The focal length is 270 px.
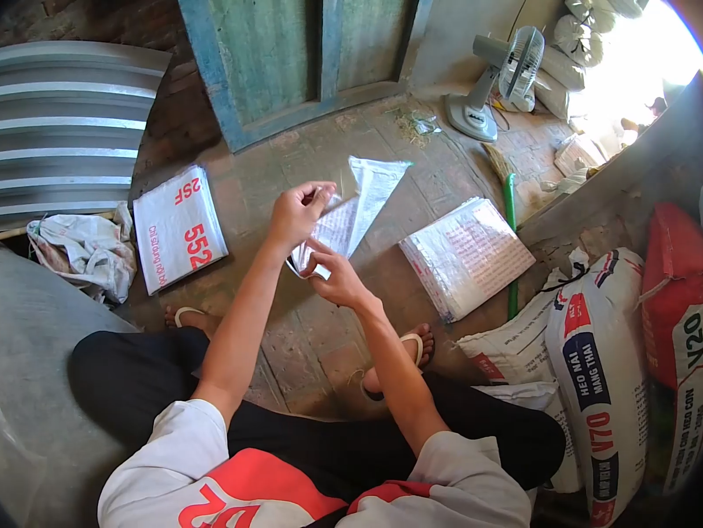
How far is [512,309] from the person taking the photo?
76.9cm

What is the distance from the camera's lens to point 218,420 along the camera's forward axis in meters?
0.27

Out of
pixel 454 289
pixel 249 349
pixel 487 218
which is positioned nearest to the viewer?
pixel 249 349

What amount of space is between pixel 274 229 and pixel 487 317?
0.70 m

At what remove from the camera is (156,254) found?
65.0cm

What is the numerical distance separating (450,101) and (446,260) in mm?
761

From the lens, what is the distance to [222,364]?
32.0cm

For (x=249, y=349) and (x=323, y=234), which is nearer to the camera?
(x=249, y=349)

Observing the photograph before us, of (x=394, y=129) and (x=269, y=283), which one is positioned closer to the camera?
(x=269, y=283)

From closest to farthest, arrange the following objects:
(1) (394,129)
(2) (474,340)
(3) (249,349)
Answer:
(3) (249,349) → (2) (474,340) → (1) (394,129)

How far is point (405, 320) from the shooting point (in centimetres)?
73.5

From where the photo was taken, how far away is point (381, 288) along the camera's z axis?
75.4 cm

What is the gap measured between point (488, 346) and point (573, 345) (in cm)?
22.4

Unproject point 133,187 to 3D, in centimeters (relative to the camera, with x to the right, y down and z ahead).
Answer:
(-80.9, -28.6, 73.0)

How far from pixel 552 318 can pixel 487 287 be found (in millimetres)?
243

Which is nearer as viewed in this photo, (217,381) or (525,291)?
(217,381)

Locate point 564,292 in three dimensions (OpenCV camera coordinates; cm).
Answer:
(48.5, 6.6, 46.7)

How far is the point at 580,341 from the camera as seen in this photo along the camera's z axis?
33.2 cm

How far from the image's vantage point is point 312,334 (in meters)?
0.70

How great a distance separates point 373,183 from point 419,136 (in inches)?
16.92

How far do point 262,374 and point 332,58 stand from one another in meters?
0.95

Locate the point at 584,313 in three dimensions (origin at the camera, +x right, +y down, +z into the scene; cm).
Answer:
(43.0, 9.0, 35.1)

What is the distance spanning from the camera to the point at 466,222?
74.8 cm
